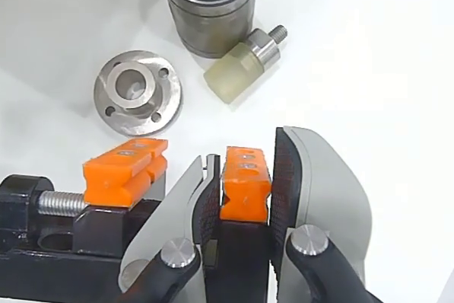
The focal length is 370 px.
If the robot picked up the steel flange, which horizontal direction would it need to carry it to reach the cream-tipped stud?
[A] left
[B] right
[B]
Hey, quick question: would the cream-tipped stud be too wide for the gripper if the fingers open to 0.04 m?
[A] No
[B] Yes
[A]
